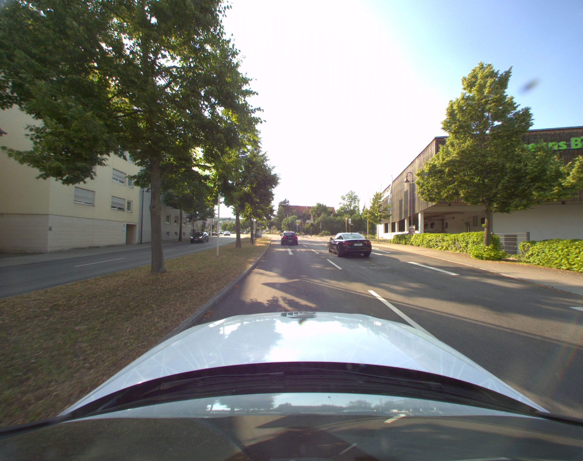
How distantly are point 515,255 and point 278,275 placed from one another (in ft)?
36.7

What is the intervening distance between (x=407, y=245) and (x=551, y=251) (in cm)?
1280

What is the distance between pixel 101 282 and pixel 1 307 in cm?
197

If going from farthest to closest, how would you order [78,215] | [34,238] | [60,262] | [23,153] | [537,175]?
[78,215] → [34,238] → [60,262] → [537,175] → [23,153]

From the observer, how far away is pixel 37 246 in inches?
582

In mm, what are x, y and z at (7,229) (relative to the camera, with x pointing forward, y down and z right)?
(14632, 42, -19304)

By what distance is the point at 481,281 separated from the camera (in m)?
6.40

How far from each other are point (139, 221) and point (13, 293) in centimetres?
2232

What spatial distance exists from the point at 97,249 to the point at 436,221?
127 ft

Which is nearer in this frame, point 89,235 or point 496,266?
point 496,266

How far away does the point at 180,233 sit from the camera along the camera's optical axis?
3728 cm

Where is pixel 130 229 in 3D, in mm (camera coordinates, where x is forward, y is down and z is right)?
(24510, 53, -18521)

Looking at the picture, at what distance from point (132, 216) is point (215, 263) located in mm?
20530

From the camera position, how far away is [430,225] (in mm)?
32673

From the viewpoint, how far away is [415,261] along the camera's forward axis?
10.6 meters

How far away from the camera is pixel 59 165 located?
3595 millimetres

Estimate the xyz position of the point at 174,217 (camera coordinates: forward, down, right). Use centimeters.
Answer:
(3486, -185, -1939)

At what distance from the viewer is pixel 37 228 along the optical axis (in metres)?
14.8

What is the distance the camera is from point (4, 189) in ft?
47.8

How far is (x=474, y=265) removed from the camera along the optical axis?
889cm

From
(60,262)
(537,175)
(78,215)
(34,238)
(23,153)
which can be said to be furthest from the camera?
(78,215)

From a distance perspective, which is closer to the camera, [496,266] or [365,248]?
[496,266]

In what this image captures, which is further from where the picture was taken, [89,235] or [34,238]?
[89,235]
